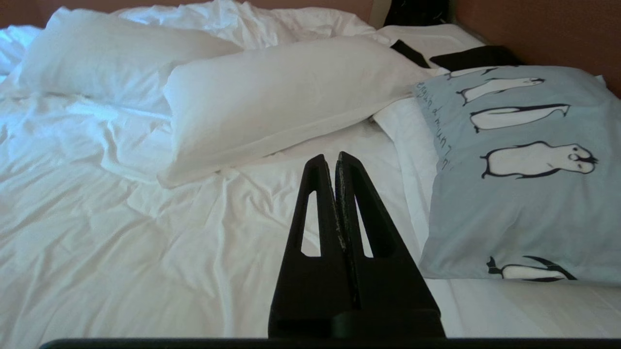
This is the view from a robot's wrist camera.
What's the camera depth reading for point (227, 60)?
=> 84.4 centimeters
What's the camera depth reading for point (492, 135)?
=> 44.7 centimeters
What's the camera depth reading for point (108, 273)?
=> 49.5 centimeters
What's the camera depth reading for point (402, 22)?
=> 175.1 centimeters
What's the camera depth reading for point (56, 137)?
=> 84.1 centimeters
What's the camera depth reading for point (64, 16)?
=> 107.5 centimeters
